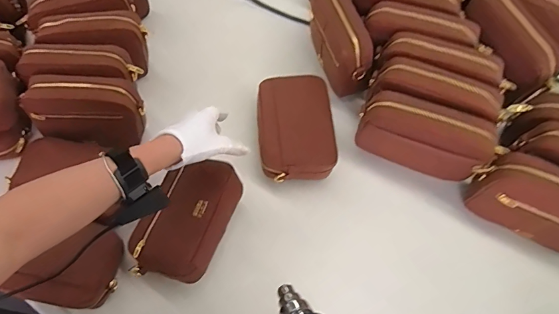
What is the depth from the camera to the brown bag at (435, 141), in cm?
64.2
